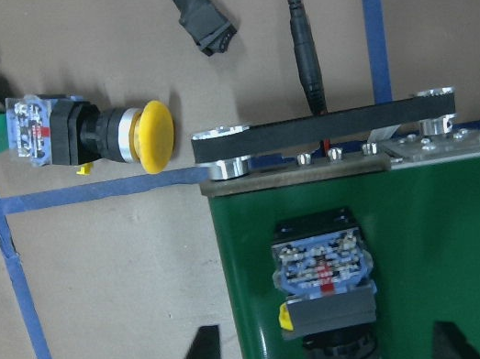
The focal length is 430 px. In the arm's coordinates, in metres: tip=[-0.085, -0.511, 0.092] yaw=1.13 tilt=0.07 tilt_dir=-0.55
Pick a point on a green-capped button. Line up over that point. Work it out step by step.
Green-capped button: at (325, 300)
Going straight down, the gripper lands at: (322, 325)
Error right in the image ~ 0.002 m
Error up in the image ~ 0.011 m
Image right, in the arm's axes = (cos(yaw), sin(yaw)) = (cos(1.13), sin(1.13)) = (0.427, 0.904)
Image up, in the arm's axes = (-sin(yaw), cos(yaw)) = (-0.904, 0.427)
Move = error right * image right + error up * image up = 0.002 * (0.427, 0.904) + 0.011 * (-0.904, 0.427) = (-0.009, 0.007) m
Target = tip + move = (-0.085, -0.511) + (-0.009, 0.007) = (-0.094, -0.504) m
Distance to move = sqrt((-0.009)**2 + 0.007**2) = 0.011 m
Lined up to begin with (within 0.02 m)? 0.011 < 0.02, so yes
